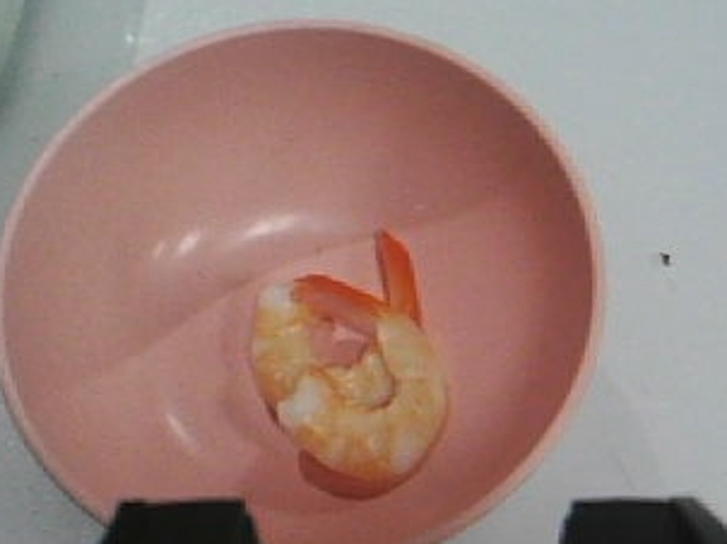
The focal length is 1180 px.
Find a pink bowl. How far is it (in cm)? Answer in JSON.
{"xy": [249, 160], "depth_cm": 31.3}
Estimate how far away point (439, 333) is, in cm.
30.9
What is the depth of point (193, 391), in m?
0.303
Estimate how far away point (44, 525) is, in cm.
30.0
